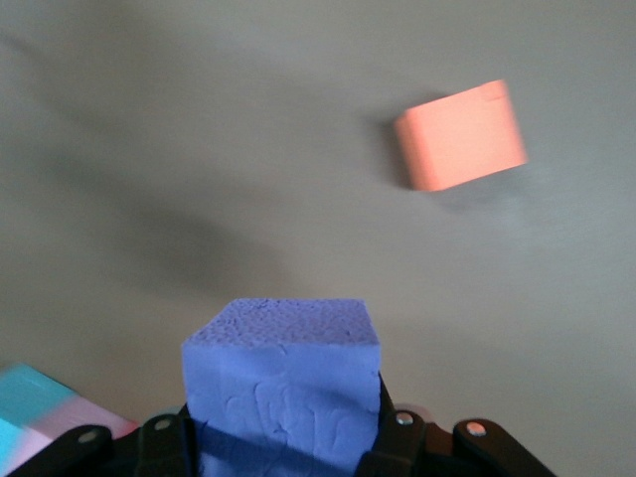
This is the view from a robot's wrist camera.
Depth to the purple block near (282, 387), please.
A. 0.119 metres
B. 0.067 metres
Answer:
A.
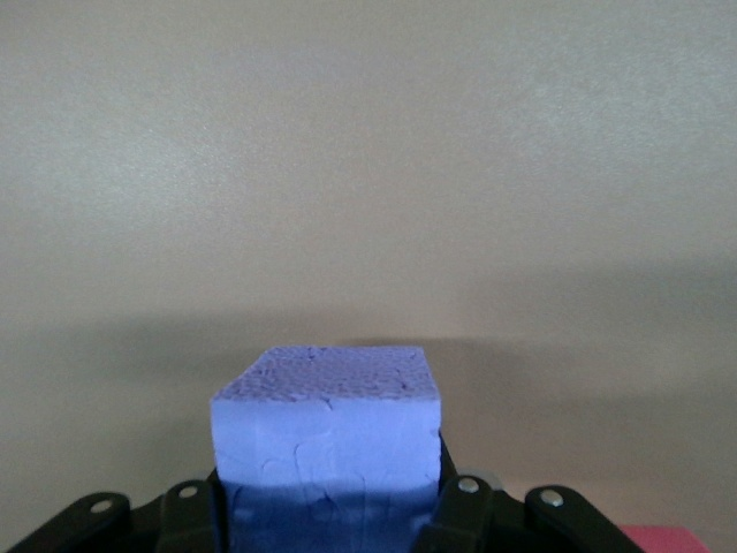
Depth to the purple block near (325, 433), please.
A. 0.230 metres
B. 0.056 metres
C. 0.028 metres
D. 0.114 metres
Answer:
D.
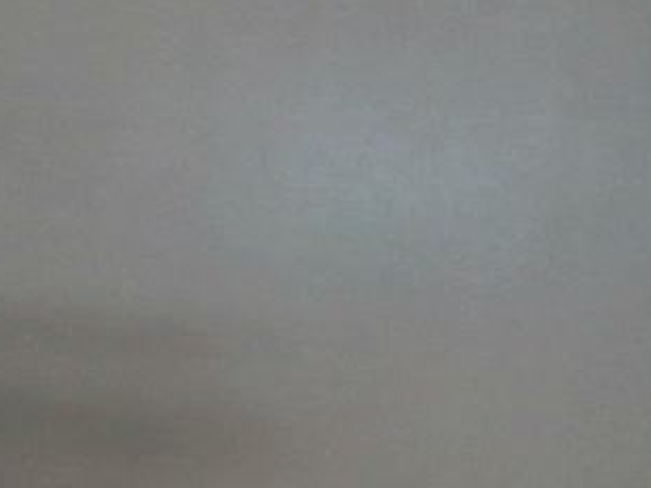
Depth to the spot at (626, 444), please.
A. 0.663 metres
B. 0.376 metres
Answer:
A.
